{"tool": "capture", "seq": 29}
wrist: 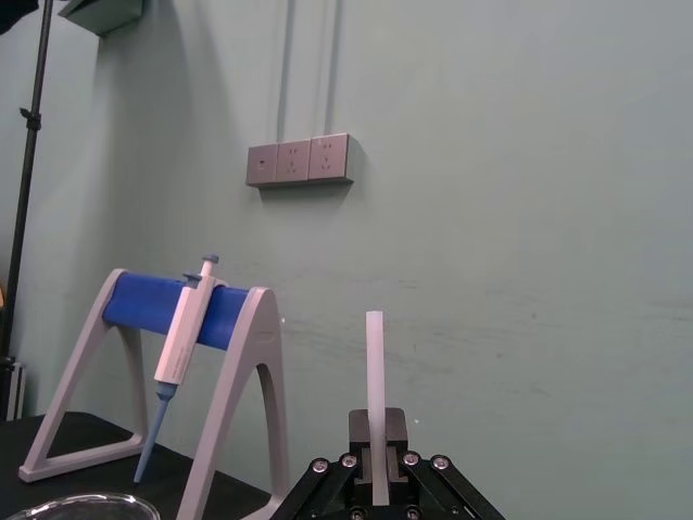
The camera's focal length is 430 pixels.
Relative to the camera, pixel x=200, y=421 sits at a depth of 40.0 inches.
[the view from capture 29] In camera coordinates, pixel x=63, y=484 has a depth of 20.9 inches.
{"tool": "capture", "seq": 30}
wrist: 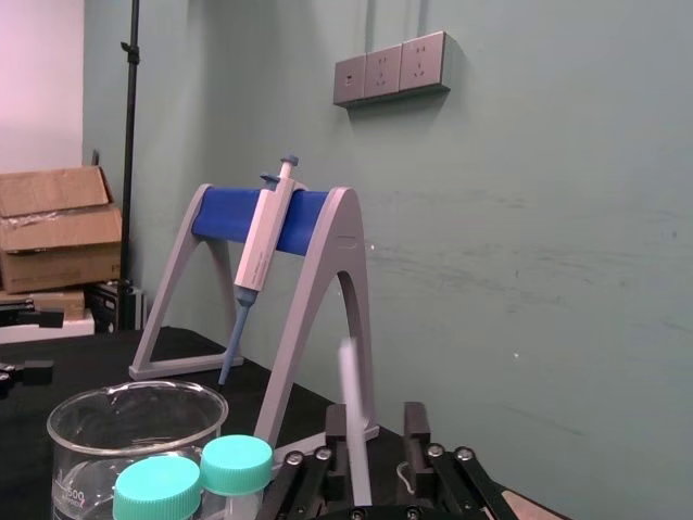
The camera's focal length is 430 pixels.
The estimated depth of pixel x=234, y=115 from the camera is 49.3 inches.
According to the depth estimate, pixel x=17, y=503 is 13.0 inches from the camera.
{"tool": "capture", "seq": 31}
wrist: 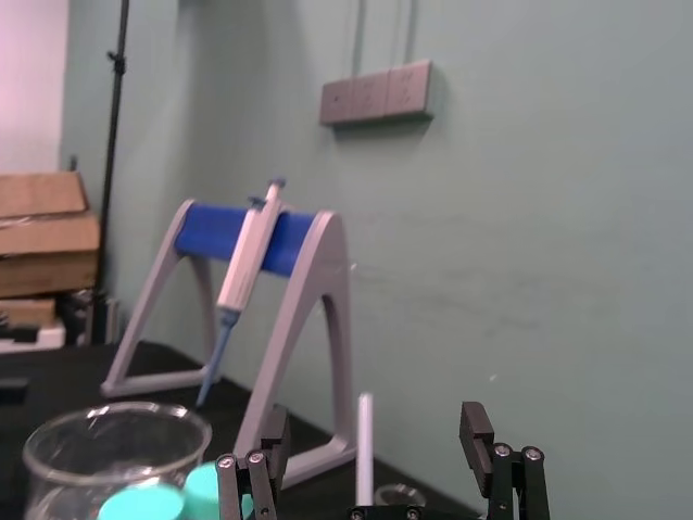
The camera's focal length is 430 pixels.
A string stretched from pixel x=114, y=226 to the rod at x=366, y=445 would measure 73.3 inches.
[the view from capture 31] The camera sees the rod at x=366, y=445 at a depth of 8.1 inches.
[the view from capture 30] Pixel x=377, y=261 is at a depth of 34.0 inches.
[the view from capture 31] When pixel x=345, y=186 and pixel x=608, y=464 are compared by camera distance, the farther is pixel x=345, y=186.
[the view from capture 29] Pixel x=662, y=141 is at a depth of 22.9 inches.
